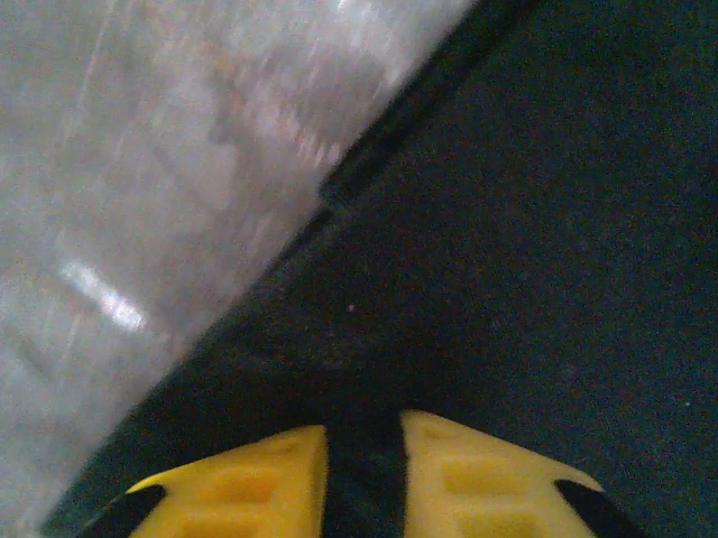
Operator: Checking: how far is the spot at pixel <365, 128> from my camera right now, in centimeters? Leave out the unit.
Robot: 7.6
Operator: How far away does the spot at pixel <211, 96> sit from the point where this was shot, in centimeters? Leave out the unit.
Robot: 7.2
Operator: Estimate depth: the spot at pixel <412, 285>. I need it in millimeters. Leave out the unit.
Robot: 89
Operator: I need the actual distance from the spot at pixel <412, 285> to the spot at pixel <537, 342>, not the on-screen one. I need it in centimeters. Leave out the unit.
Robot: 3.2
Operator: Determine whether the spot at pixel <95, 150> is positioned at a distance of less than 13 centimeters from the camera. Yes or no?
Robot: Yes.
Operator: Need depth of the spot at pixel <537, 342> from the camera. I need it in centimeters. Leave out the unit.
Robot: 9.7
